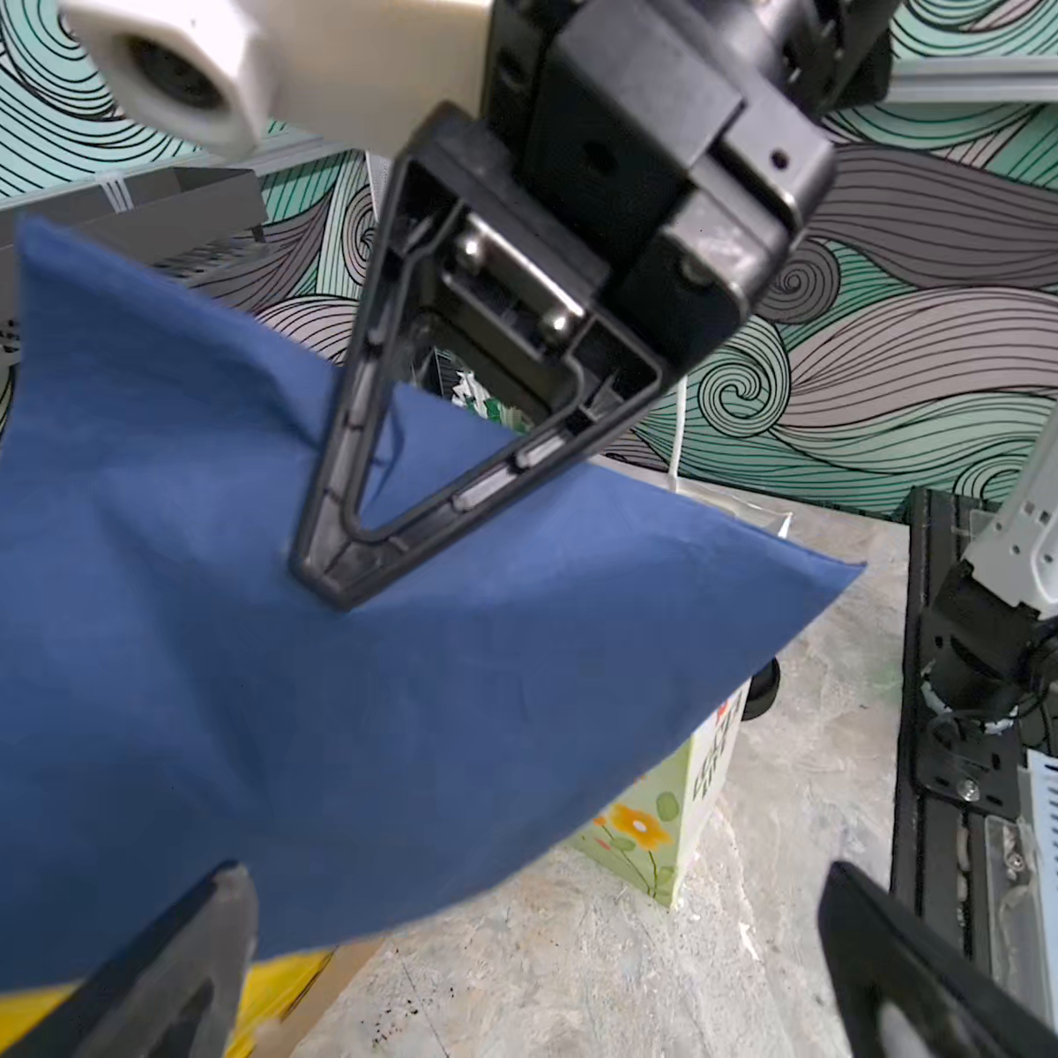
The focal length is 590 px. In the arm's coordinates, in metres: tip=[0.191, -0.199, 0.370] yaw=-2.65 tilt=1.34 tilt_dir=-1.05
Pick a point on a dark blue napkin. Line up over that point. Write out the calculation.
Dark blue napkin: at (152, 435)
Where the gripper would land: below the image
Gap right in the image: about -0.071 m
Gap up in the image: about 0.065 m
Image right, in the arm's axes = (cos(yaw), sin(yaw)) = (cos(-2.65), sin(-2.65)) = (-0.882, -0.472)
Image up, in the arm's axes = (-sin(yaw), cos(yaw)) = (0.472, -0.882)
Move = gap right * image right + gap up * image up = -0.071 * (-0.882, -0.472) + 0.065 * (0.472, -0.882) = (0.093, -0.024) m
Goal = tip + move = (0.191, -0.199) + (0.093, -0.024) = (0.284, -0.223) m
Length of the move = sqrt(0.093^2 + (-0.024)^2) = 0.096 m
Lined up to begin with (within 0.02 m)? 0.096 >= 0.02, so no
